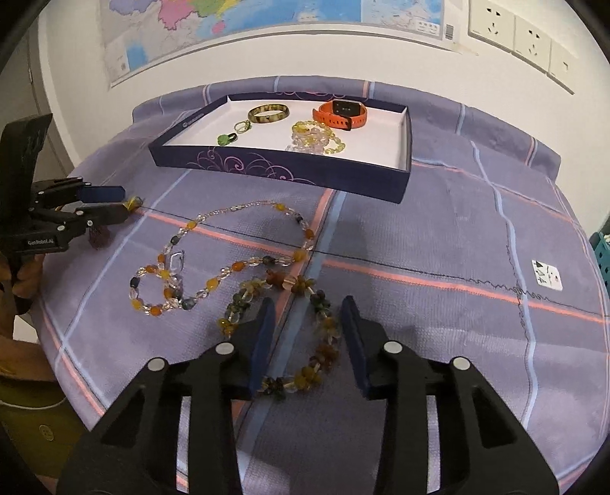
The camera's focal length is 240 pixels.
the surface at (x=395, y=155) ↔ the surface at (x=382, y=155) distance - 1.6 cm
camera-to-surface at (x=299, y=242) distance - 15.9 cm
distance between the surface at (x=256, y=366) and the surface at (x=299, y=242) - 9.8 cm
the surface at (x=469, y=254) depth from viewpoint - 14.3 cm
est. distance the surface at (x=414, y=299) to the surface at (x=469, y=254) - 6.3 cm
the surface at (x=159, y=70) z distance from camera - 38.4 cm
camera-to-surface at (x=256, y=366) distance - 7.2 cm
distance from camera to the surface at (x=414, y=299) - 12.6 cm
